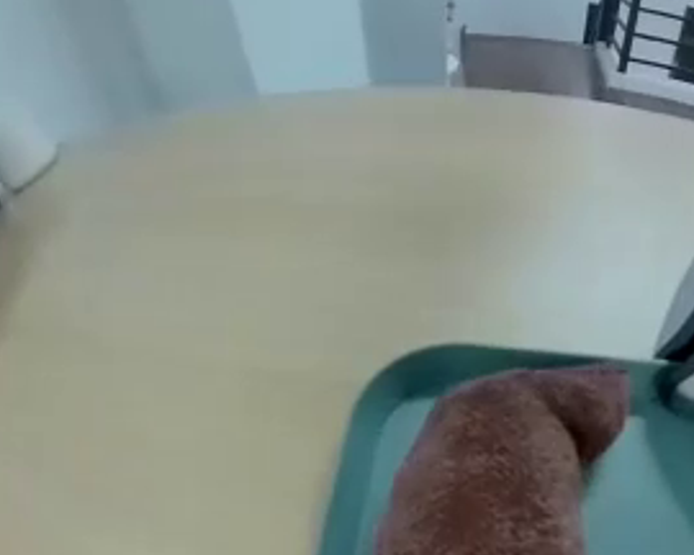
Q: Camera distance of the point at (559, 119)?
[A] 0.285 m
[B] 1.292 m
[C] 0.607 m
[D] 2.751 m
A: A
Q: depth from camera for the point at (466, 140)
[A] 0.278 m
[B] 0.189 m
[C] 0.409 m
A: A
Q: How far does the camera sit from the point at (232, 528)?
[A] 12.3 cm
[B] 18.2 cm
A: A
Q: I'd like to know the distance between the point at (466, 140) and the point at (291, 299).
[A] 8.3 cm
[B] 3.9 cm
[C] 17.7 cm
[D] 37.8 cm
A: C
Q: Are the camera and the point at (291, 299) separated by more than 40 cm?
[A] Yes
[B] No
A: B
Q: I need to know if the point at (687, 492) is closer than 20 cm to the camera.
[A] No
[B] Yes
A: B
